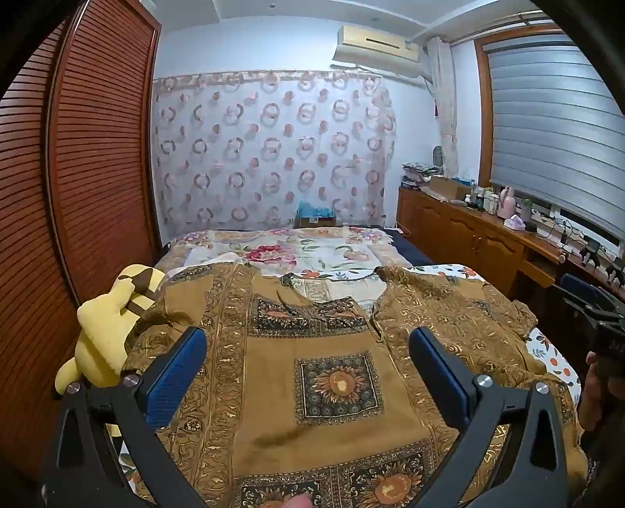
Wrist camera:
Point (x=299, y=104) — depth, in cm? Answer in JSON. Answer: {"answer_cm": 182.3}
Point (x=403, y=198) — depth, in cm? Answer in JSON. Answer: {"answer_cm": 223.3}
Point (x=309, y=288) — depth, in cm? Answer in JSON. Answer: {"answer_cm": 42.7}
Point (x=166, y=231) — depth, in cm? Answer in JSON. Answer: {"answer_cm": 208.3}
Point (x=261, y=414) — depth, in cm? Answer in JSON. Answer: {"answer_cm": 19.6}
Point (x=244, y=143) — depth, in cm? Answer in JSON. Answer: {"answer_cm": 189.5}
